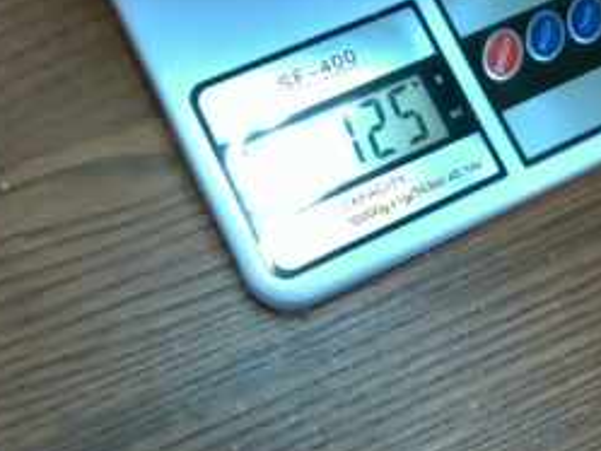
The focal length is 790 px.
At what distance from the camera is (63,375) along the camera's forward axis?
0.20 metres

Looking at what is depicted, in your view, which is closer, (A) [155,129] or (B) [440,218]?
(B) [440,218]

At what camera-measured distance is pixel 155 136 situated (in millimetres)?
224

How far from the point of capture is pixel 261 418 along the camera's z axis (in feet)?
0.66

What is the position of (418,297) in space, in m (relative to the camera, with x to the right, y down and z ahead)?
(0.032, 0.020, 0.210)

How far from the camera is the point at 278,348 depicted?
0.674 ft

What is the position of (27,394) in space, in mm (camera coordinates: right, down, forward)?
(-68, 42, 200)

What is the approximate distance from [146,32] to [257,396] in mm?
100

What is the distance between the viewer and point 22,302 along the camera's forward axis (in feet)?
0.68

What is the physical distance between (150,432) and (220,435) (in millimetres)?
17

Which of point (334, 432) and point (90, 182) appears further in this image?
point (90, 182)

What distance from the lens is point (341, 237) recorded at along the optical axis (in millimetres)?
199

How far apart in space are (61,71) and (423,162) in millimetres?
107

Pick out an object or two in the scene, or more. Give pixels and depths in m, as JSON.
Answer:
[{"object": "display", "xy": [389, 121], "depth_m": 0.207}]

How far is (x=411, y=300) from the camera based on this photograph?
8.27 inches

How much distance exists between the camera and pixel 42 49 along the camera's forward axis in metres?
0.23

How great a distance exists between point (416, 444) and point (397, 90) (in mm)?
93
